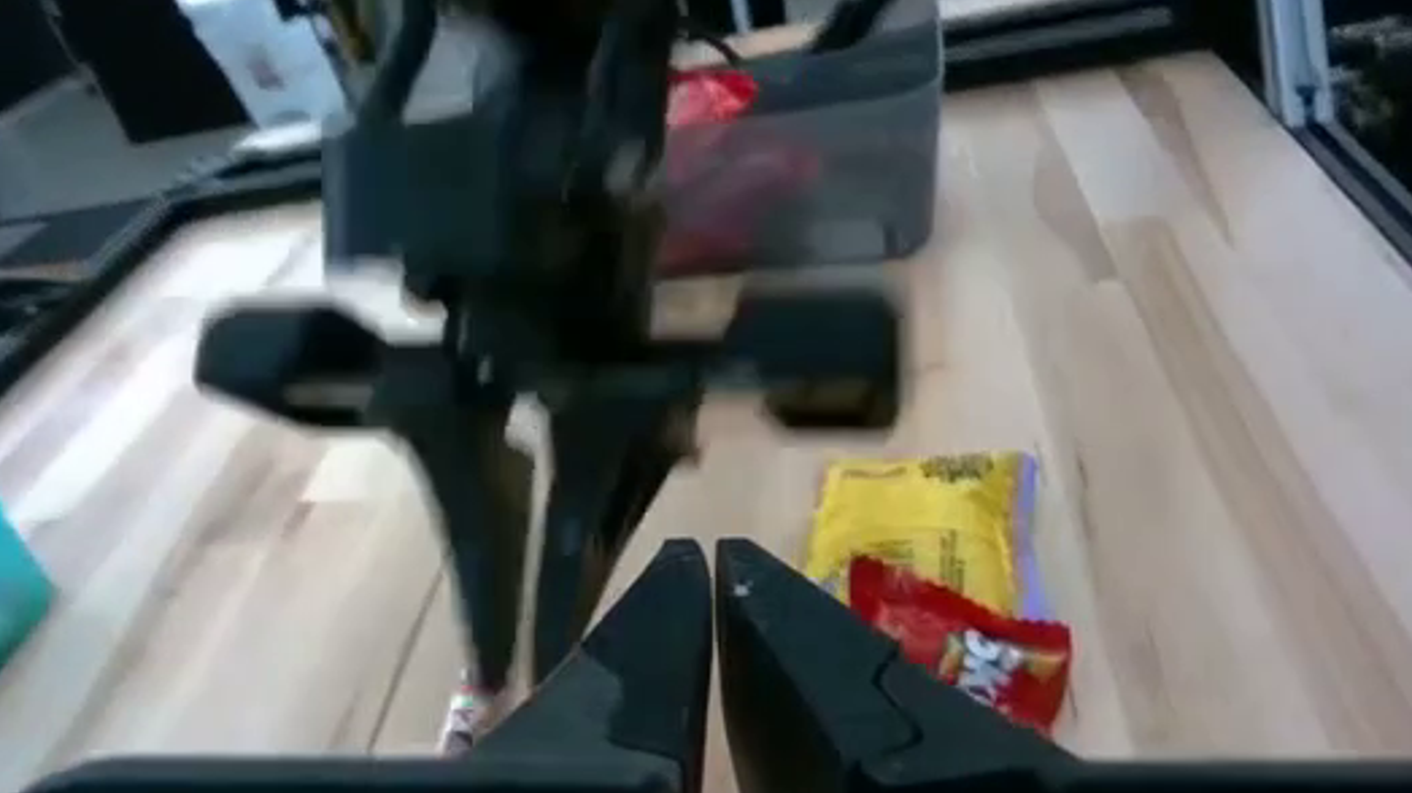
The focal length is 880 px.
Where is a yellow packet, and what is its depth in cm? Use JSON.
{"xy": [932, 513], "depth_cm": 27.2}
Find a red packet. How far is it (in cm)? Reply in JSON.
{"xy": [997, 656], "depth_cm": 22.8}
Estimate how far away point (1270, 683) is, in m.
0.227
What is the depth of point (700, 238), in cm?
43.2
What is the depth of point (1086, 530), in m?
0.276
